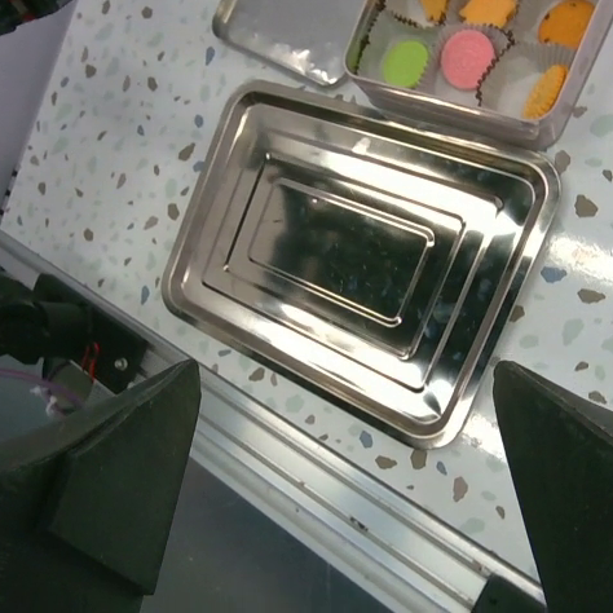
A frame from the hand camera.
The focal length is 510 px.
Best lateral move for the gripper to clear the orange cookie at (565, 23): left.
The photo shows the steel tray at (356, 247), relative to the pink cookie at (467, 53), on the left.
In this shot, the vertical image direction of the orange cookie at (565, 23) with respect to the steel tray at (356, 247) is up.
